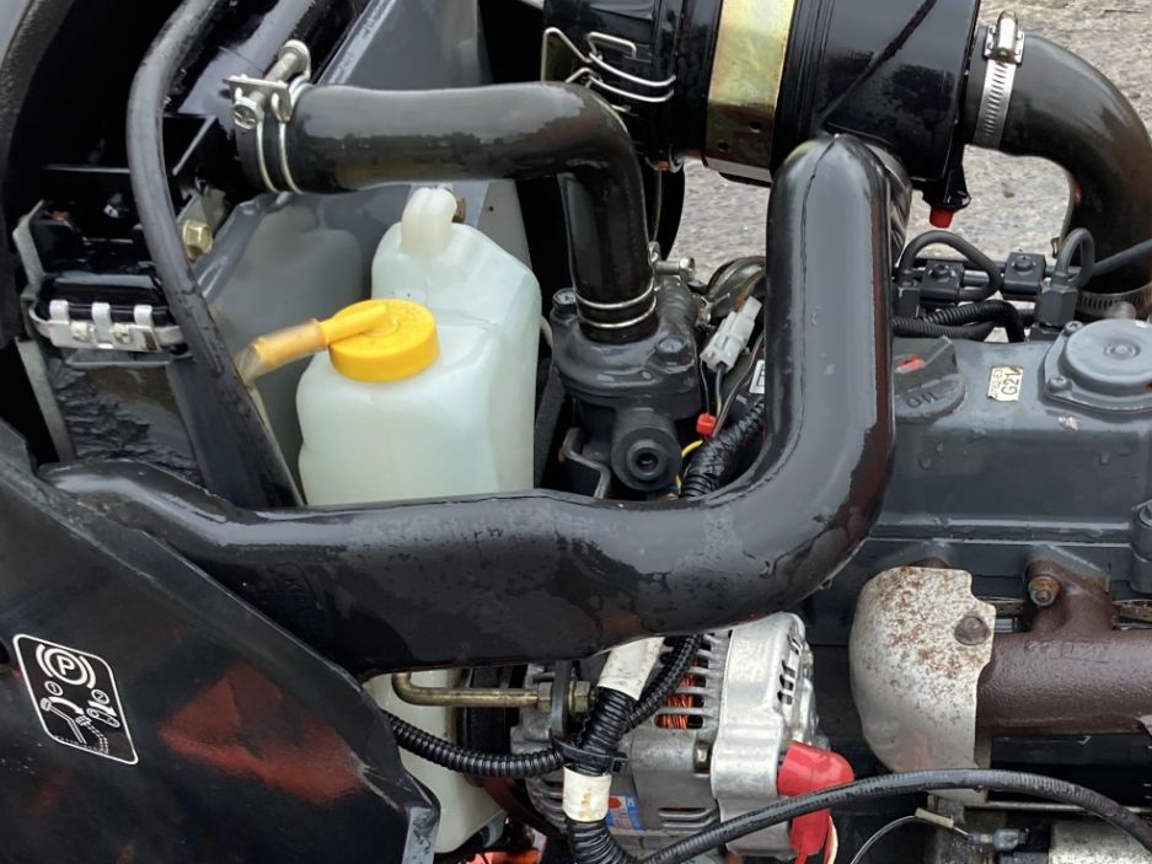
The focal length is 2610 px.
What is the distance between the camera and the coolant overflow bottle seen at (x=418, y=450)? Answer in a sentence.
The camera is 107 cm from the coolant overflow bottle seen at (x=418, y=450).

With the rubber hose seen at (x=170, y=255) as zero, what's the depth of the hose clamp seen at (x=755, y=32)? Tell me briefly.
Roughly 25 cm farther from the camera.

Estimate the camera's range to the black air filter housing seen at (x=760, y=28). Tell me briefly.
Maybe 124 cm.

Guess how far point (x=142, y=790) is from the lens. Tell me briefly.
Close to 109 cm.

Point (x=69, y=241) — depth? Tell me briefly.
About 102 cm from the camera.

What's the camera depth reading for point (x=85, y=290)? Answer in a sentence.
It's about 100 cm away.

